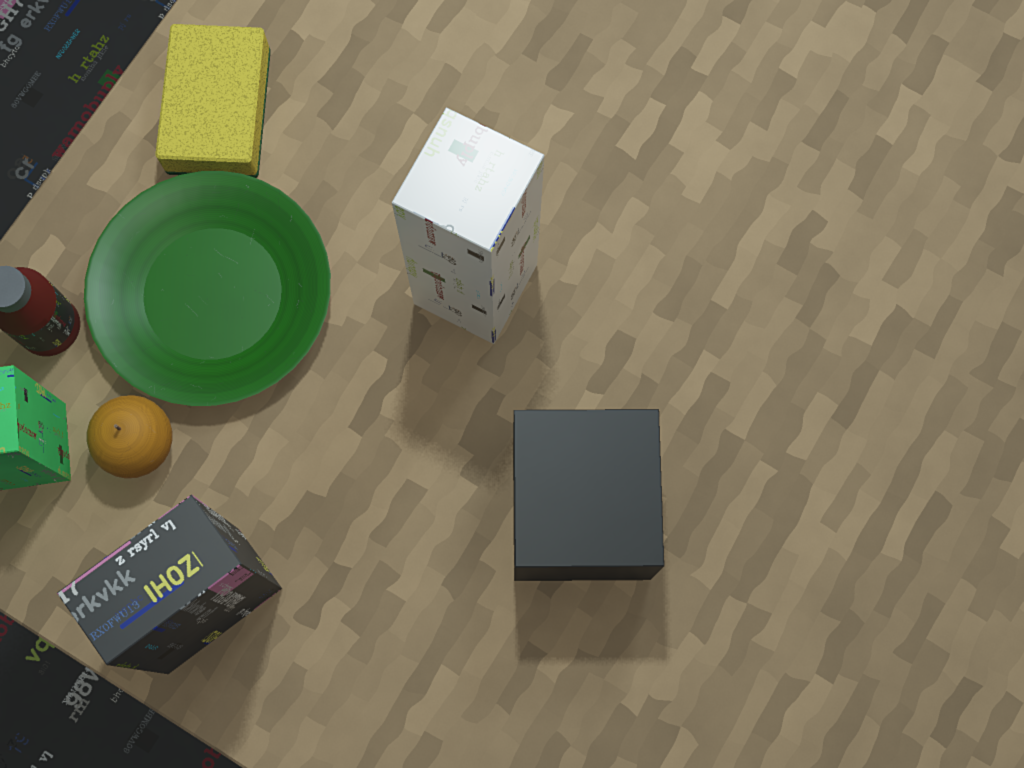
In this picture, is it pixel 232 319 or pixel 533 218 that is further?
pixel 232 319

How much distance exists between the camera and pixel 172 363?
104.2 centimetres

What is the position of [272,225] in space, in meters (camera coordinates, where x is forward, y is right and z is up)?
(1.065, -0.184, 0.121)

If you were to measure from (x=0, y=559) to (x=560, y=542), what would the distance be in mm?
416

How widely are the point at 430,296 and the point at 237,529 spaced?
219 mm

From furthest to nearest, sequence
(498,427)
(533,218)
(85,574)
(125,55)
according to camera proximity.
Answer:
(125,55) → (498,427) → (533,218) → (85,574)

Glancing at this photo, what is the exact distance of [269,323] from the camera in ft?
3.457

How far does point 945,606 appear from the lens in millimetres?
1009

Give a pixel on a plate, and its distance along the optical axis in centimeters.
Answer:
(207, 288), 106.0 centimeters

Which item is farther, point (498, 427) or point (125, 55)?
point (125, 55)

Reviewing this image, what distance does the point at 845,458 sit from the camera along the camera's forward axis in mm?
1035

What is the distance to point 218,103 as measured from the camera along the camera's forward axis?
1.063 metres

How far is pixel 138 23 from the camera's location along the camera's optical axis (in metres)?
2.124

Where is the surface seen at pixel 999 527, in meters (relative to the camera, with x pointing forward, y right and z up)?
(1.023, 0.359, -0.106)

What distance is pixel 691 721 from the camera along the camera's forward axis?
989mm

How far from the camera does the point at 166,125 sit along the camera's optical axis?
1059mm

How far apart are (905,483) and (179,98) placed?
62.1 cm

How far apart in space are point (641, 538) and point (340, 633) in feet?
0.775
